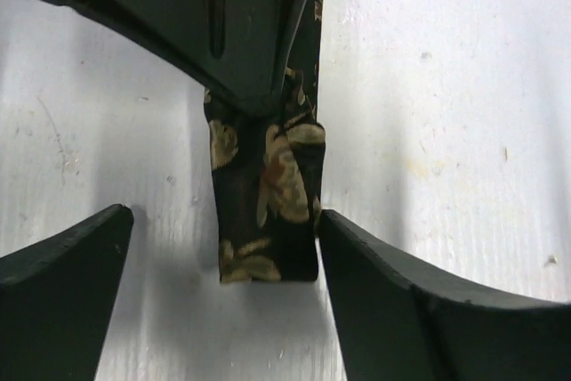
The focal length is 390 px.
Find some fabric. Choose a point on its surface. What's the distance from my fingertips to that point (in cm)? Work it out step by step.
Where the fingertips would meet: pixel (222, 216), depth ≈ 14.9 cm
Fabric: pixel (268, 149), depth ≈ 13.6 cm
Ahead = object depth - fingertip depth = 13.6 - 14.9 = -1.3 cm
Right of the fingertips ≈ 1.6 cm
Down from the fingertips ≈ -2.5 cm
Distance = √(ahead² + right² + down²) = √((-1.3)² + 1.6² + (-2.5)²) = 3.2 cm
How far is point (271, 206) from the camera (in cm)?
13.6
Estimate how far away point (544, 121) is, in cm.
17.7
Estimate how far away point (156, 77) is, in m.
0.172
